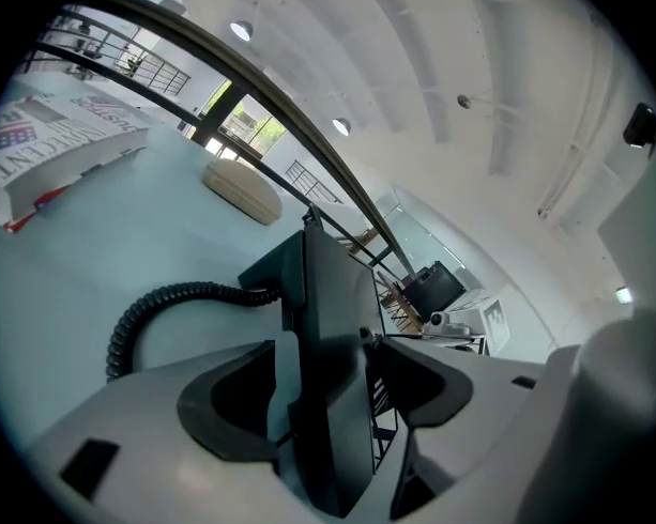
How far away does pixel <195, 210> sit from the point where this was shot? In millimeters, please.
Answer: 170
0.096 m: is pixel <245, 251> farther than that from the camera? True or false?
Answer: true
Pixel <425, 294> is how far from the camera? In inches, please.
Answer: 52.3
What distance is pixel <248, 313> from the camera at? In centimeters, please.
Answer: 13.7
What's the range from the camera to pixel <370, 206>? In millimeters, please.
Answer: 872
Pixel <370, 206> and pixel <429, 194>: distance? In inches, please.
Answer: 123.7
